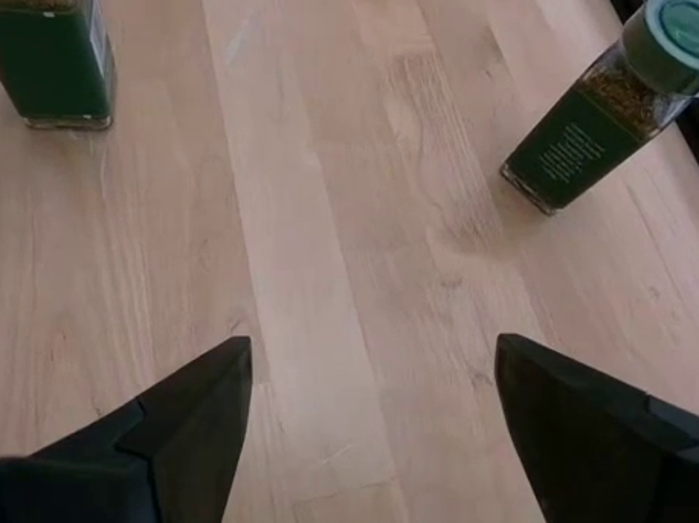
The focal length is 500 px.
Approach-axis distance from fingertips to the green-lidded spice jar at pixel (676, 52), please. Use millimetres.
about 108 mm
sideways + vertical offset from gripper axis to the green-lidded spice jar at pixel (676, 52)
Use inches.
right: 4.9 in; up: 2.7 in
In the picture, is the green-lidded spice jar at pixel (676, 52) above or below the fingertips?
above
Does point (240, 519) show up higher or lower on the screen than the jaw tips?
lower
